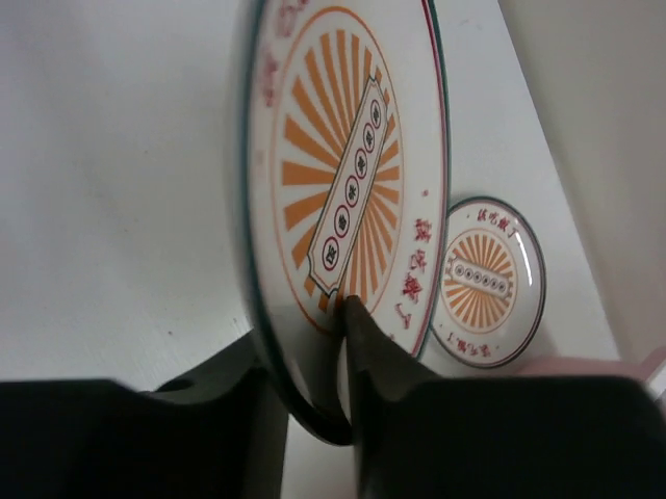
(1) If you measured straight from pixel <6, 110> to pixel <399, 153> with a ruler, what would you get? (in cm)
Solution: 26.1
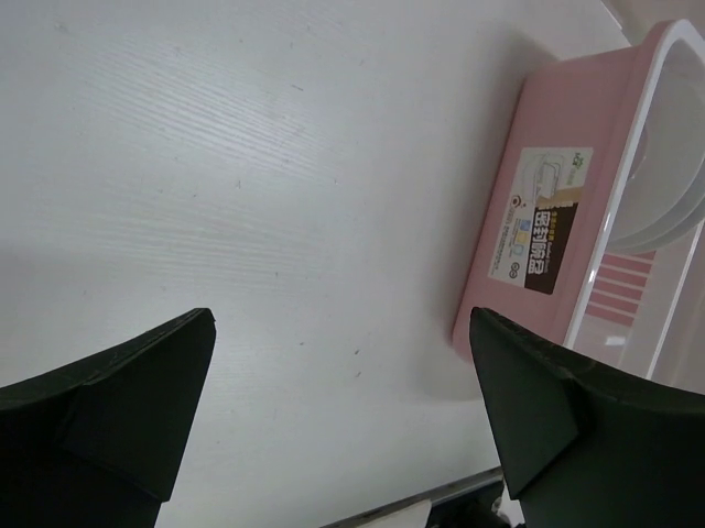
(2) If you measured straight from pixel <538, 265> to pixel <172, 363> with a ruler, what would you get? (in cm)
Solution: 40.2
